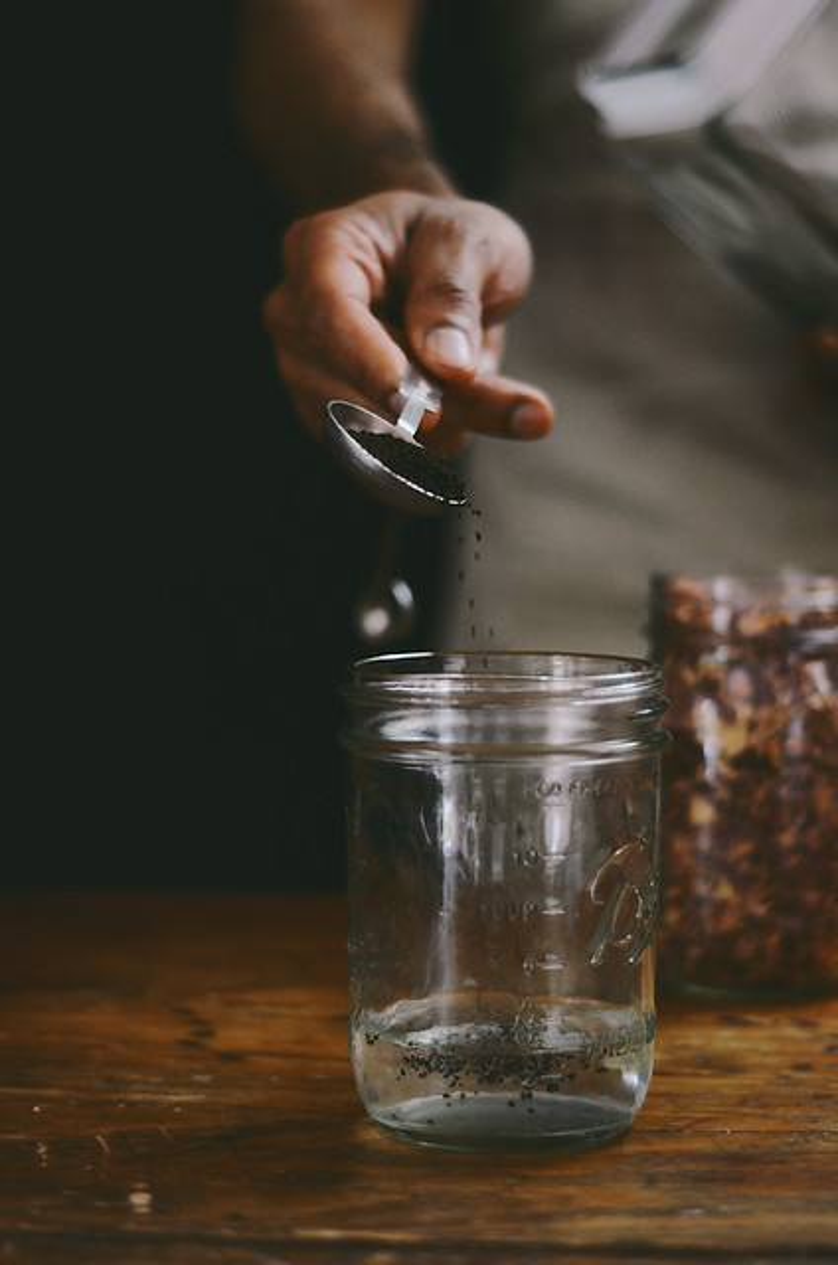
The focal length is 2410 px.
Estimate the actual length of the glass mason jar at <502, 894>. 12.8 centimetres
Distance of the glass mason jar at <502, 894> from the lens? 62.7 centimetres
What's the range from the camera to the jar neck at <506, 704>? 62.0 centimetres
5 centimetres wide hole, the glass mason jar at <502, 894> pass or not
Return a boolean. false
Work out how long the spoon bowl at <388, 461> is. 4.3 centimetres
Estimate the physical length of the jar neck at <506, 704> from the picture. 8.3 centimetres
Work out how far the spoon bowl at <388, 461> is from the camera's viewpoint. 66.3 centimetres
